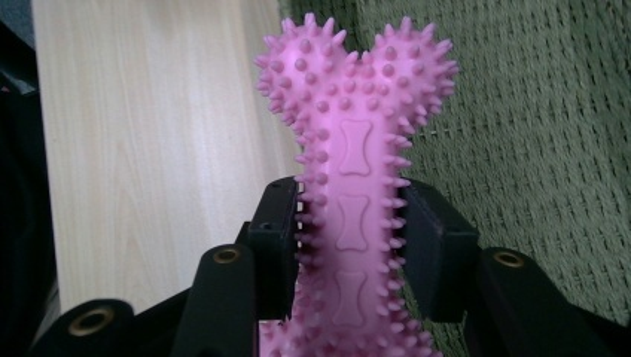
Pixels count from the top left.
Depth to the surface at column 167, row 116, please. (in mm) Estimated at 289 millimetres.
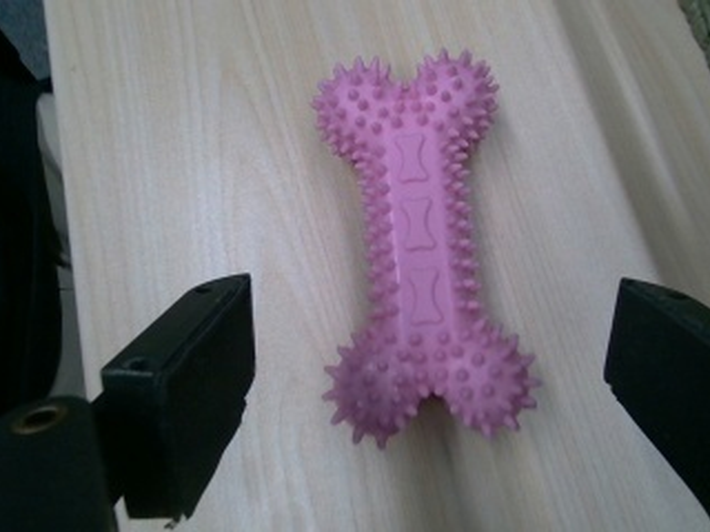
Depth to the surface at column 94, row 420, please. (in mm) Estimated at 63 millimetres.
